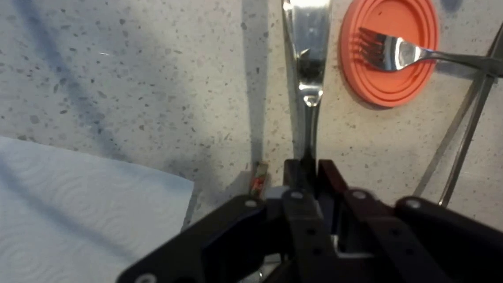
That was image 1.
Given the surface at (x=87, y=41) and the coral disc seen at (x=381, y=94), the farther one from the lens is the coral disc seen at (x=381, y=94).
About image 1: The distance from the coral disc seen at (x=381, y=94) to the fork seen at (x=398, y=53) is 3.2 cm.
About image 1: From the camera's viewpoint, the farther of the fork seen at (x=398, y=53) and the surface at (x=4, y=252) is the fork seen at (x=398, y=53).
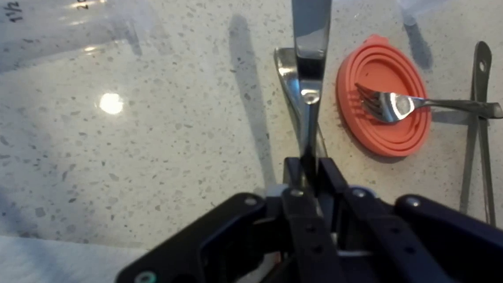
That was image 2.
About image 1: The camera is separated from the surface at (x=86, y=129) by 17.1 cm.
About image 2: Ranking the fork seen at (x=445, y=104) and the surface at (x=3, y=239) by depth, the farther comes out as the fork seen at (x=445, y=104).
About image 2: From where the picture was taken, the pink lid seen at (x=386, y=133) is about 24.5 cm away.
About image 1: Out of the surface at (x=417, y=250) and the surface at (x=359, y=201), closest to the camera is the surface at (x=417, y=250).
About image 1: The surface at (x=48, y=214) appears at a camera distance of 16.9 cm.
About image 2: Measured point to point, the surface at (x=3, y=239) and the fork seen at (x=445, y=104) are 30.2 cm apart.
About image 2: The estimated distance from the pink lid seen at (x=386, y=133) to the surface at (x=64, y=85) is 21.2 cm.
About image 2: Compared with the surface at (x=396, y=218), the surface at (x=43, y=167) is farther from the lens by 4.1 cm.
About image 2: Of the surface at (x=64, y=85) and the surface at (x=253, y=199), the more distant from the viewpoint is the surface at (x=64, y=85).
